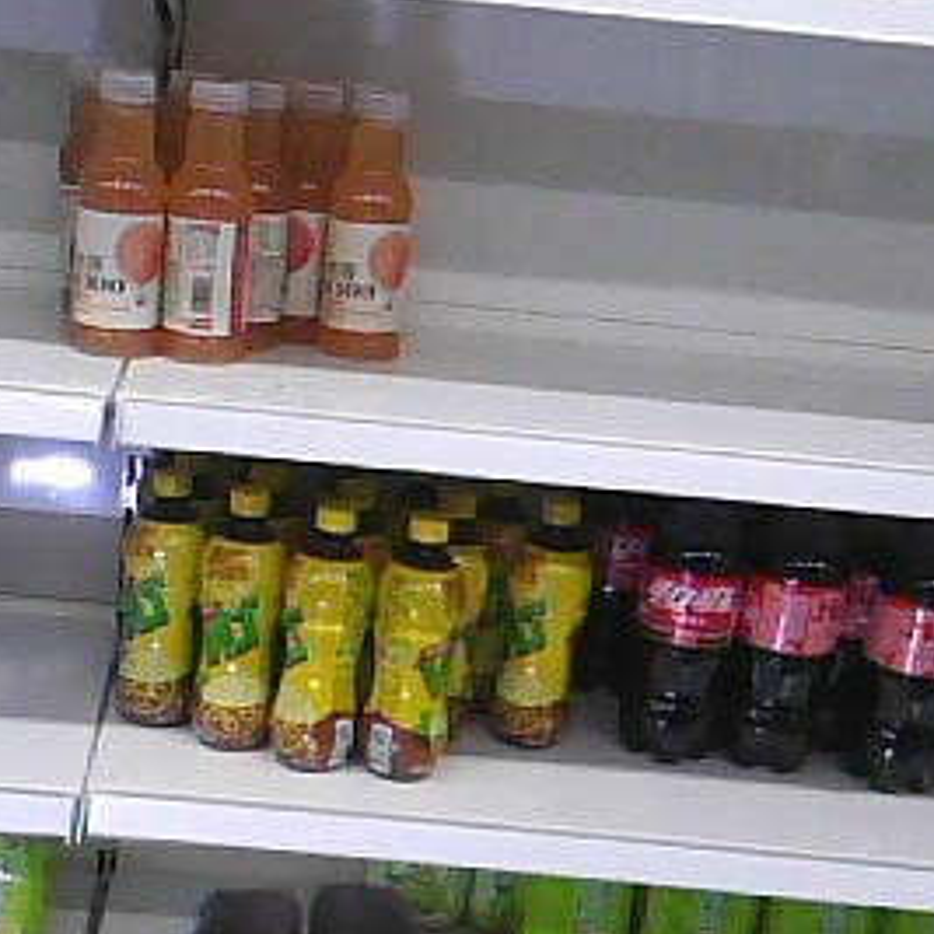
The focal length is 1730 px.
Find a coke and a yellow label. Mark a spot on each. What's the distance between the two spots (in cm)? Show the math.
Coke: pixel (676, 645), depth ≈ 136.5 cm
Yellow label: pixel (162, 550), depth ≈ 131.5 cm
Difference across the image ≈ 40.9 cm
Depth difference = 136.5 − 131.5 = 5.0 cm
Distance = √(difference across the image² + depth difference²) = √(40.9² + 5.0²) = 41.2 cm
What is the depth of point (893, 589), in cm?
135.0
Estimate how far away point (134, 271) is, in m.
1.236
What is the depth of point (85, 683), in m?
1.444
